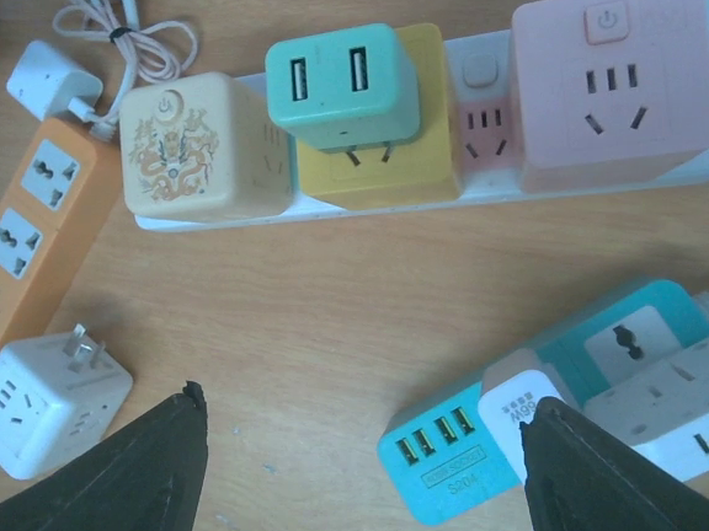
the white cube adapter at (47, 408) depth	0.259 m
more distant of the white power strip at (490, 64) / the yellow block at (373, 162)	The white power strip
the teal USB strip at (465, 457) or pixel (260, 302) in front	The teal USB strip at (465, 457)
